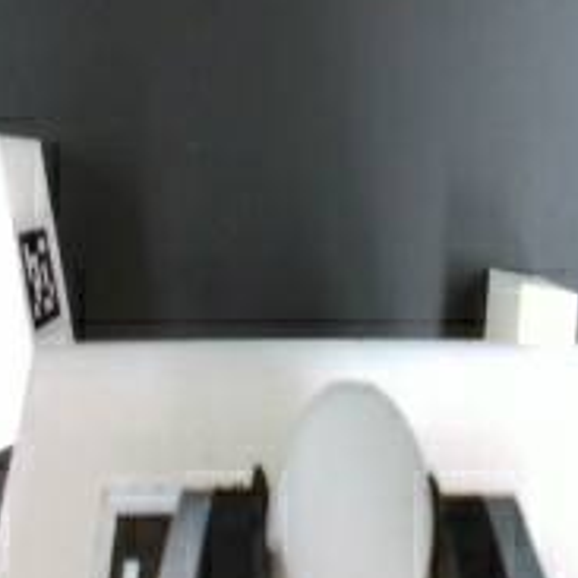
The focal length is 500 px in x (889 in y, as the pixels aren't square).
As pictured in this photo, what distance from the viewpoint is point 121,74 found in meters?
0.197

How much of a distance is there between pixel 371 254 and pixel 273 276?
0.132 ft

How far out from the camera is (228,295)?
0.203m

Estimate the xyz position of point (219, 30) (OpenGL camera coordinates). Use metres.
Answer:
(-0.027, 0.057, -0.196)

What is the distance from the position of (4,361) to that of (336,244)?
0.120 meters

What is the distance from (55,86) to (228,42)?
67mm

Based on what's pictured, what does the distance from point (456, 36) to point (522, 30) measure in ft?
0.089

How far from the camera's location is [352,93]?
0.646 feet

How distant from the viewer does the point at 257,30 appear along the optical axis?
196 mm

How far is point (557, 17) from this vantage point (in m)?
0.194

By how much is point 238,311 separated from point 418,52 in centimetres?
9.3

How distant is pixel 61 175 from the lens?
20.0cm

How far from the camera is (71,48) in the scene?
0.197m

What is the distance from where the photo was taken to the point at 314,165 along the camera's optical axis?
0.653 feet

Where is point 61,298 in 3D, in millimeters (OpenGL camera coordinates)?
(-87, -2, -198)

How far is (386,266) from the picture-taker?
0.201 m

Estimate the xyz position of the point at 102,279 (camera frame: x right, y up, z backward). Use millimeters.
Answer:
(-74, 2, -203)

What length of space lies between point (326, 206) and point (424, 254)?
4.2 centimetres
